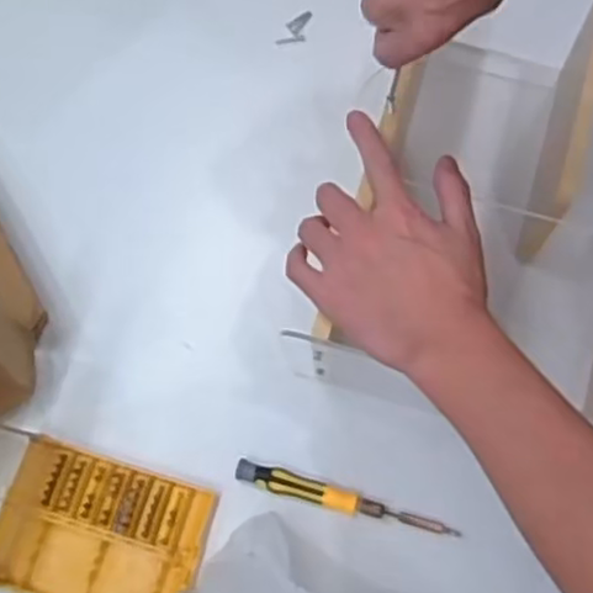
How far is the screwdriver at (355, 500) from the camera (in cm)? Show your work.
Edges: (235, 466), (461, 536)
Physical size across the view ≈ 18.5 cm
Size in pixels = √((461 − 235)² + (536 − 466)²) = 237 px
Focal length ≈ 810 px
Depth = focal length × physical size / size in pixels = 810 × 18.5 / 237 = 63.2 cm
